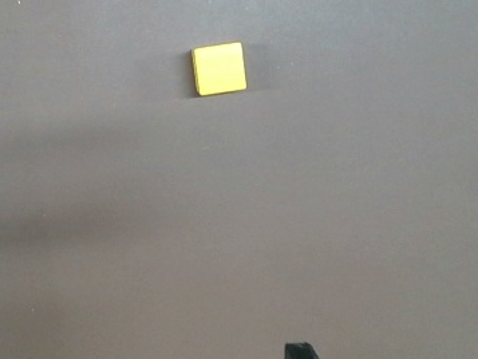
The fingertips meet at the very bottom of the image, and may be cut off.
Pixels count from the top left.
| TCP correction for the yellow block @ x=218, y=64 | 0.069 m to the right; 0.118 m up. |
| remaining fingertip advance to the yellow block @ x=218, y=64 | 0.391 m. |
